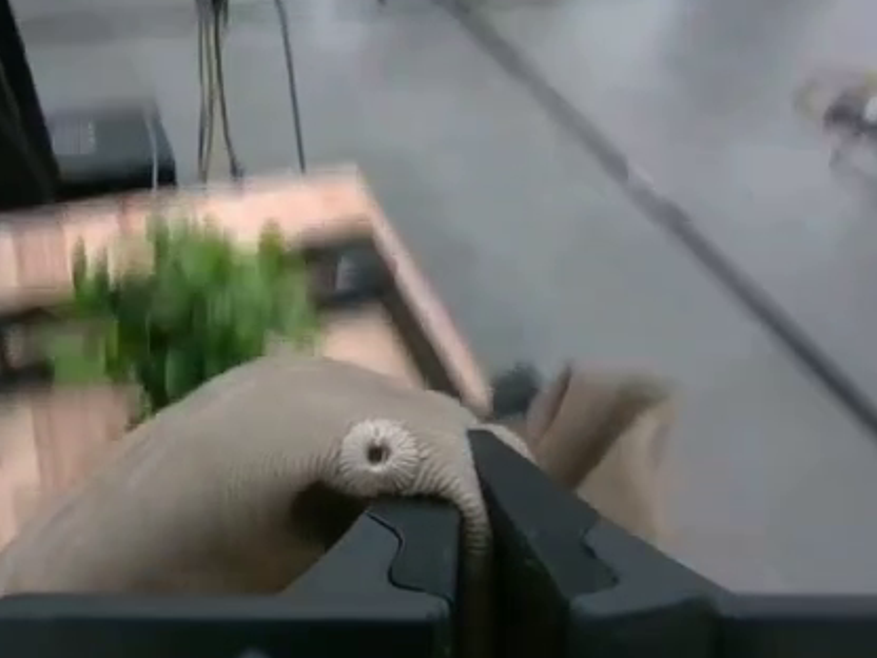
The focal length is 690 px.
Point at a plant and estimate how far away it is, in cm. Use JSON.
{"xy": [188, 302], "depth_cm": 36.9}
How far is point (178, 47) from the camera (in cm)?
239.7
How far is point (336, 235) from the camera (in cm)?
60.0
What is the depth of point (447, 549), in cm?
6.7
